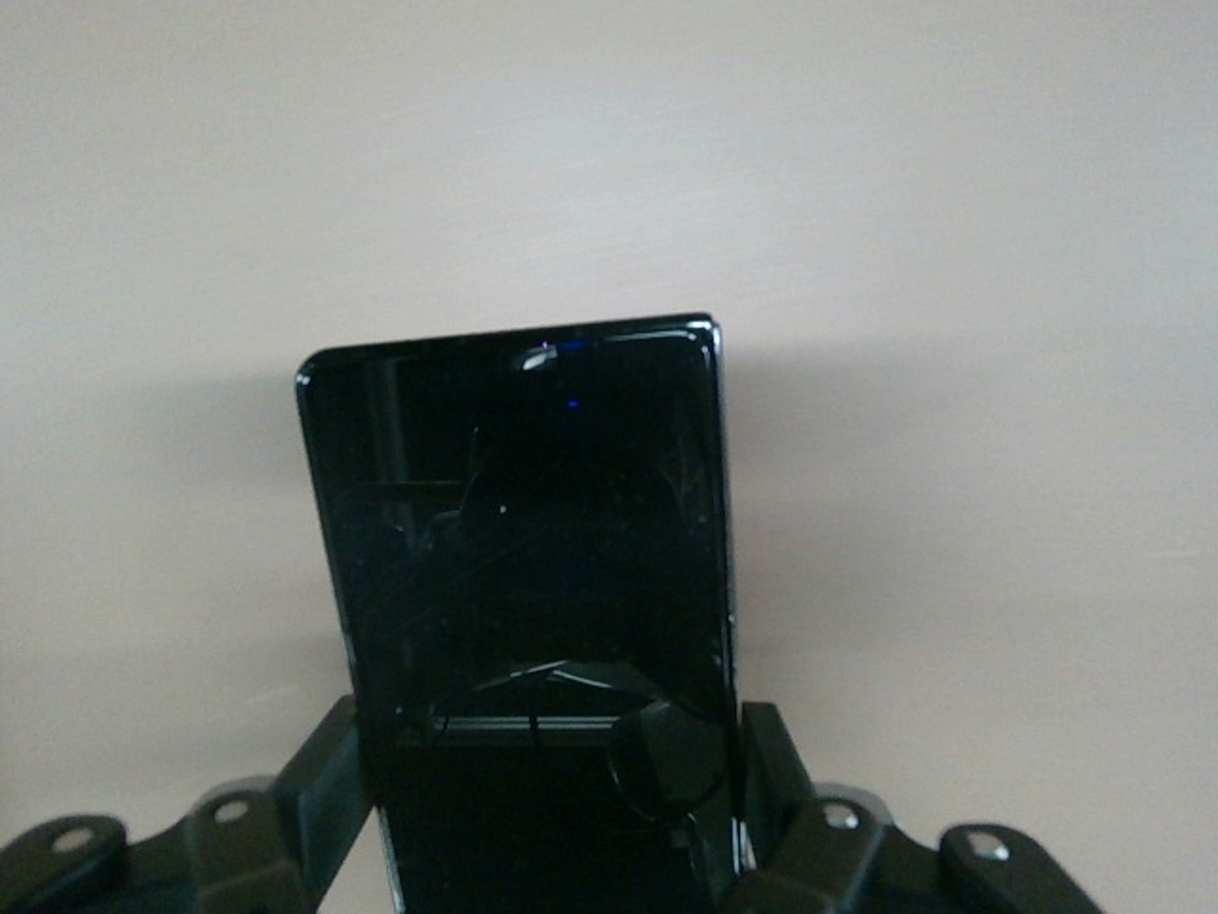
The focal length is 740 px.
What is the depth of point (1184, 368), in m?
0.185
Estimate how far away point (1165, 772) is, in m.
0.203
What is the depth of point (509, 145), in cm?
17.7
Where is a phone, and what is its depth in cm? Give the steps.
Pixel: (522, 484)
Edge pixels: (346, 637), (732, 611)
Apparent size = √((732 - 346)² + (637 - 611)²) = 387 px
Real size ≈ 6.9 cm
Depth = focal length · real size / apparent size = 740 · 6.9 / 387 = 13.2 cm
